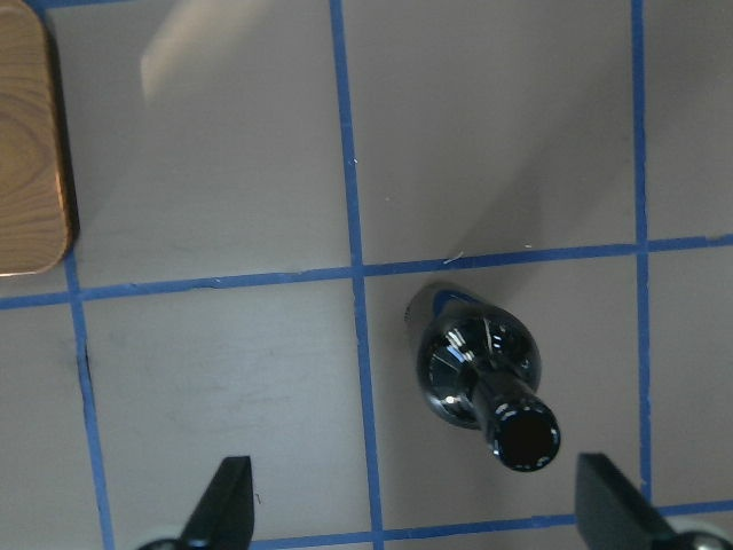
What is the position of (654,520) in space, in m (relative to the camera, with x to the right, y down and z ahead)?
(0.060, 0.052, 0.112)

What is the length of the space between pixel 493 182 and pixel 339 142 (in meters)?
0.13

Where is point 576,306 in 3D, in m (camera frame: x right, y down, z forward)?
(0.176, 0.028, 0.454)

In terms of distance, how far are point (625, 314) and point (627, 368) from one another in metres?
0.05

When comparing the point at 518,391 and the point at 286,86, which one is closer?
the point at 518,391

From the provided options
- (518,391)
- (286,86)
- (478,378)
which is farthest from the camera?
(286,86)

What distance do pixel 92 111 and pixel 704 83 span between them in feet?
1.66

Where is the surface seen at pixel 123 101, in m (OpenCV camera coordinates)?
(-0.204, -0.142, 0.434)

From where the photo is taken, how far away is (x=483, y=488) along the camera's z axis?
18.55 inches

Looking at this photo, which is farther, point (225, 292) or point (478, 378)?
point (225, 292)

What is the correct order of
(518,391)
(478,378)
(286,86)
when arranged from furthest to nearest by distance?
(286,86) → (478,378) → (518,391)

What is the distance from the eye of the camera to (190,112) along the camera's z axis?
43.6cm

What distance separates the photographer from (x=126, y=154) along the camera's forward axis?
43.9cm

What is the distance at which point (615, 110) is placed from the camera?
437 millimetres

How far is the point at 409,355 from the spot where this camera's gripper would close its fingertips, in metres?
0.30

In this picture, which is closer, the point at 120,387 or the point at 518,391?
the point at 518,391

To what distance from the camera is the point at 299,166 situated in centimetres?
44.0

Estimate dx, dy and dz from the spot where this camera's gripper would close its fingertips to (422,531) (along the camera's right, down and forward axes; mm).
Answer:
(33, 172, 314)

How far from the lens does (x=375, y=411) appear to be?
1.518ft

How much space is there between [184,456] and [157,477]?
31 millimetres

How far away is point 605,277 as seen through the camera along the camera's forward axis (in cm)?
45.1

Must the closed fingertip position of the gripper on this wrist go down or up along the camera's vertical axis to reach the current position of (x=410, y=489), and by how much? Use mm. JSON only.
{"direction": "down", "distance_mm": 133}

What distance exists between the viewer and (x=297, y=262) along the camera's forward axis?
0.45 m

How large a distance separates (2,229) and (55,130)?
9.6 cm

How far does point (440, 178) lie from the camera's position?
0.44 metres

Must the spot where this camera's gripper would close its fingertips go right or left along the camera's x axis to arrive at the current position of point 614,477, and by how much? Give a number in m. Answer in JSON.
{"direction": "right", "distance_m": 0.048}

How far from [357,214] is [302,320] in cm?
10.1
